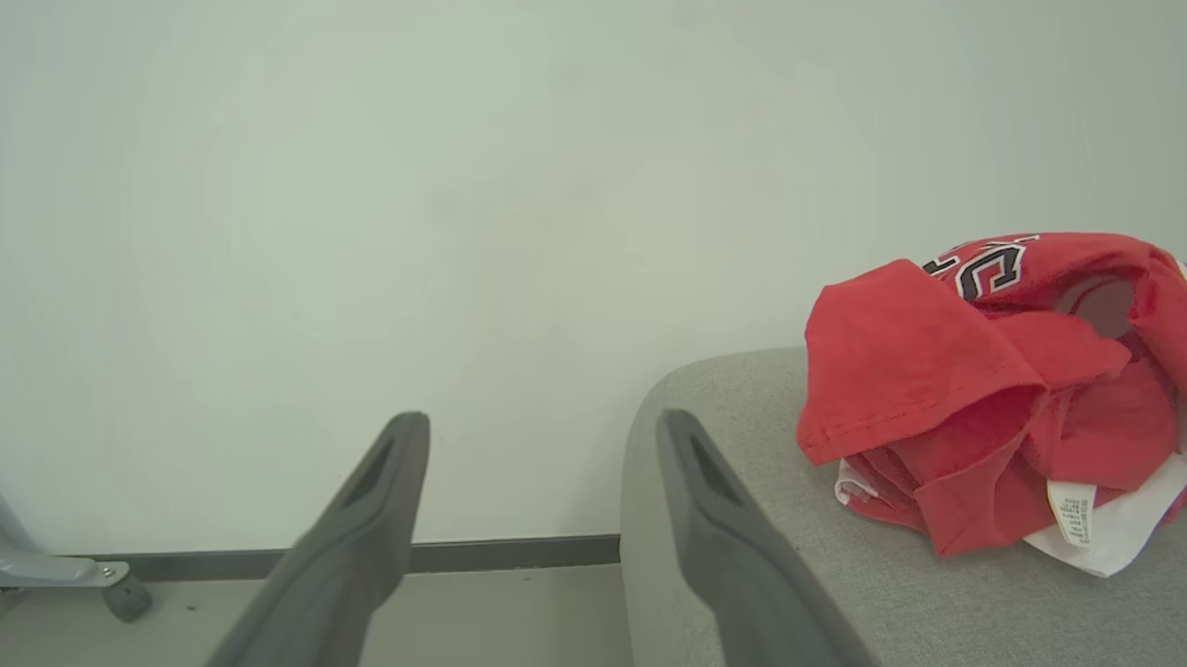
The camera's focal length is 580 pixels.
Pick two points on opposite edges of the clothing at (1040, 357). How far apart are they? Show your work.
Physical span ≈ 12.8 cm
Edges: (1020, 234), (1061, 481)
Apparent span = √((1061 − 1020)² + (481 − 234)²) = 250 px
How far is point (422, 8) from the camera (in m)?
0.508
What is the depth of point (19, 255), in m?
0.623
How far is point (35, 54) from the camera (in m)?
0.524
